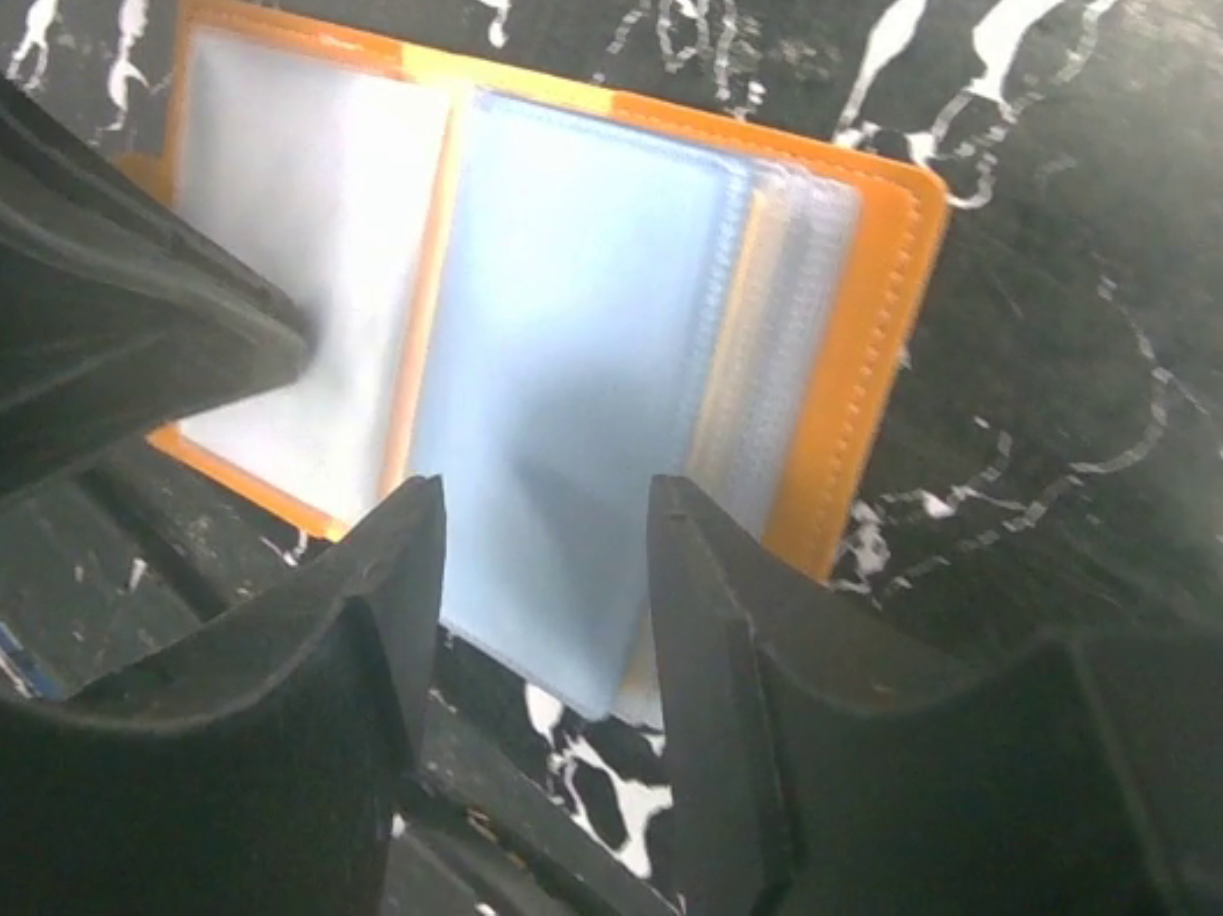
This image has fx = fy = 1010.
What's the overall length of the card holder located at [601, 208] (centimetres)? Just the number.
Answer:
9.3
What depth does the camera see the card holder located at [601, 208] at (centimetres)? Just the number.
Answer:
15.3
